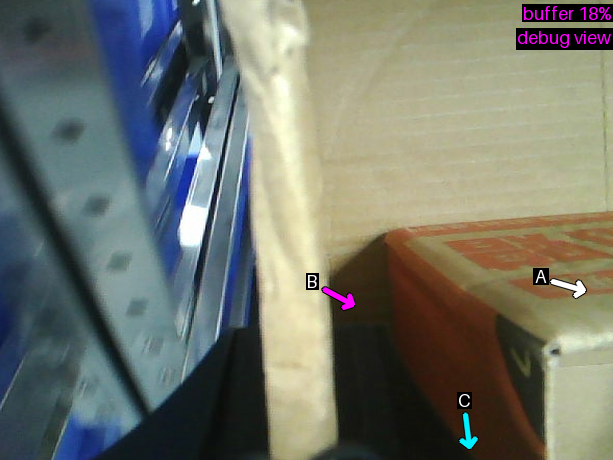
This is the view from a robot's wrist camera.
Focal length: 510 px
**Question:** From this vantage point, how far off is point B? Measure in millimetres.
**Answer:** 275

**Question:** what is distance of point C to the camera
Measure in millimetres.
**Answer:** 191

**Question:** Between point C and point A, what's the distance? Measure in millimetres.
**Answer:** 75

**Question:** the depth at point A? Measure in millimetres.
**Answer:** 152

